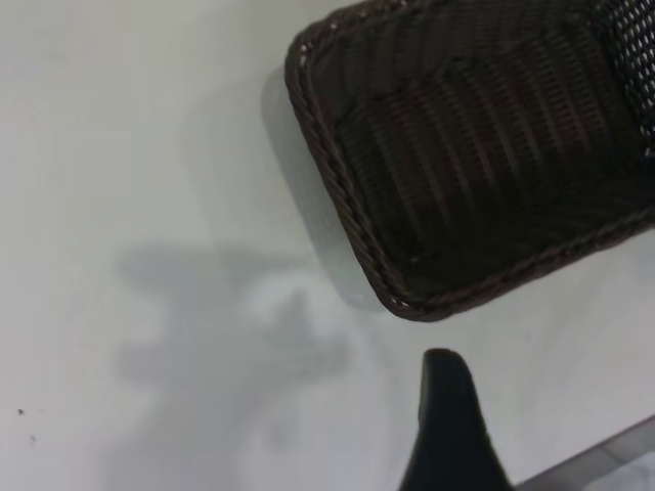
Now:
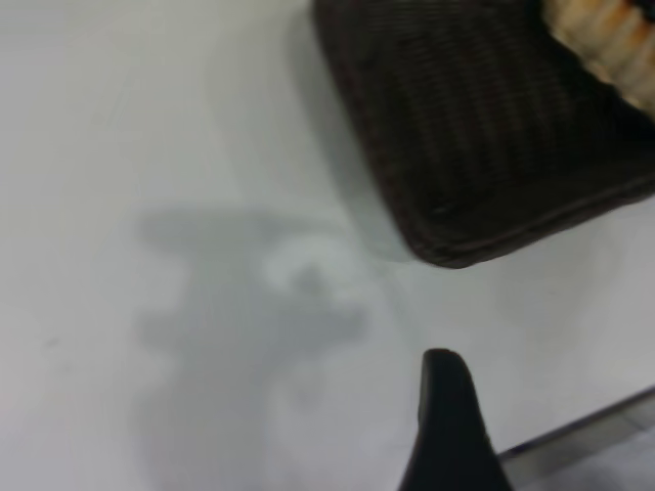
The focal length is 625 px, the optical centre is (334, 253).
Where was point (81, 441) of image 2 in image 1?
out of view
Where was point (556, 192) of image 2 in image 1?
[528, 244]
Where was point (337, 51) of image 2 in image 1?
[309, 110]
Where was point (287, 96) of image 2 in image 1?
[262, 149]
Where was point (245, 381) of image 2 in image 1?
[221, 436]
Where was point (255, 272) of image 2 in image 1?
[231, 325]
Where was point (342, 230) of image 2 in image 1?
[318, 281]
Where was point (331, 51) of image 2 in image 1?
[303, 110]
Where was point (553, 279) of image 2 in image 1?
[529, 326]
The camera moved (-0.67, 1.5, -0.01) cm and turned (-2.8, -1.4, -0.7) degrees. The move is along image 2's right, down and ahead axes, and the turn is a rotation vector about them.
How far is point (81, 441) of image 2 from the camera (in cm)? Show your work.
Same point in image 1: out of view, so can't triangulate
Depth ~ 45.9 cm
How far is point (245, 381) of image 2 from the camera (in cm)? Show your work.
Same point in image 1: (221, 436)
Lens distortion: small
With the camera's turn undone = (221, 436) rotated by (2.8, 1.4, 0.7) degrees = (236, 401)
Parallax in y = 401 - 381 = 20 px
Pixels from centre = 401 - 253 = 148 px
Depth = (focal length * move down - pixels from centre * move ahead) / parallax = (625 * 1.5 - 148 * (-0.01)) / 20 = (937.5 - (-1.48)) / 20 = 938.98 / 20 = 46.9 cm
